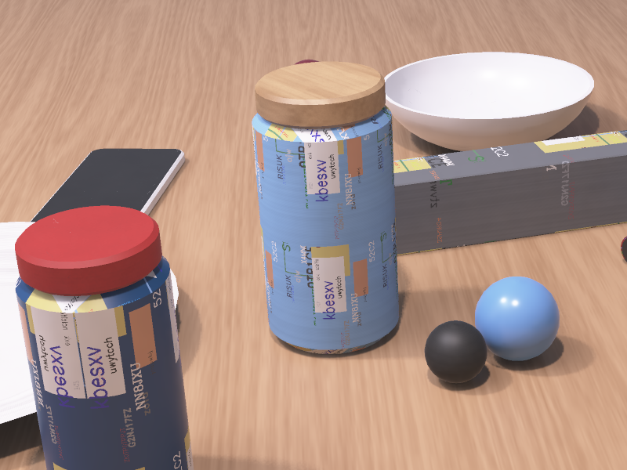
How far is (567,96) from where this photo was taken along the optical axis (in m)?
0.960

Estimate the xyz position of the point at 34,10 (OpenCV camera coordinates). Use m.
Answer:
(-0.300, -0.242, 1.384)

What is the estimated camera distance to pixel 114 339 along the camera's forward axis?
0.509 metres

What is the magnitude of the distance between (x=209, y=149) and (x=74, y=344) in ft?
1.545

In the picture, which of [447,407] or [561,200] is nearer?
[447,407]

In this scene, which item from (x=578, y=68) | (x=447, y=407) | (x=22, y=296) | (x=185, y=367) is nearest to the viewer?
(x=22, y=296)

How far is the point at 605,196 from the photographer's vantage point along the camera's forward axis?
0.791m

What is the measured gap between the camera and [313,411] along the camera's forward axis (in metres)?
0.627

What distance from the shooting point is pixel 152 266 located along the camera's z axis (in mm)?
516

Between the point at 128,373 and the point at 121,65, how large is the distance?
27.62 inches

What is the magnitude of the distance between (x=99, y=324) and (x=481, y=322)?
0.220 meters

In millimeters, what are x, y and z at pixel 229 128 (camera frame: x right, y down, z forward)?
(-66, -84, 1006)

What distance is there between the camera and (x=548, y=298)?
643 mm

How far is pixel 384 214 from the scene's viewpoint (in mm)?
653

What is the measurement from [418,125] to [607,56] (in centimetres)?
29.2

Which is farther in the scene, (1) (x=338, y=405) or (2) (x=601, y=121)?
(2) (x=601, y=121)

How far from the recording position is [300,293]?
65.9 cm
